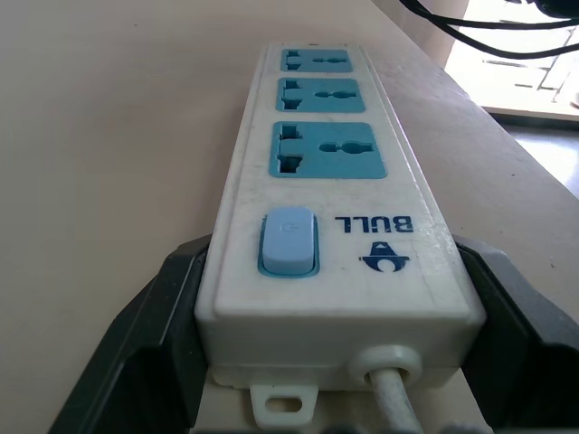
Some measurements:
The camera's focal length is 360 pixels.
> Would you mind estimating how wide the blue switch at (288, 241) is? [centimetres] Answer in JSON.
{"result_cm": 1.1}
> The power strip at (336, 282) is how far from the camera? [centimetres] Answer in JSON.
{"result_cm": 7.2}
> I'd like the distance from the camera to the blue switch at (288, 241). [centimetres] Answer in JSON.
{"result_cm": 7.7}
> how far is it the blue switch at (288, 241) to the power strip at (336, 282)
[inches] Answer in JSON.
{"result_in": 0.5}
